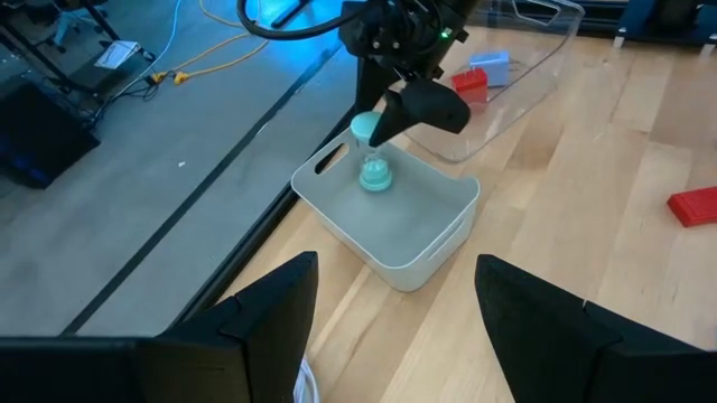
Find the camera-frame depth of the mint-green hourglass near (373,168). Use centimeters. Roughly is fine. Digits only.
48

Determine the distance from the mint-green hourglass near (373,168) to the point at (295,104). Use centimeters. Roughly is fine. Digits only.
173

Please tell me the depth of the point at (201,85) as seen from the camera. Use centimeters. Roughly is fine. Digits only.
245

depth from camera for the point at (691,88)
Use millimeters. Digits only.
478

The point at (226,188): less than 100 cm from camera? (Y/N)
N.

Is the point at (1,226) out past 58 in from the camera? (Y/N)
Y.

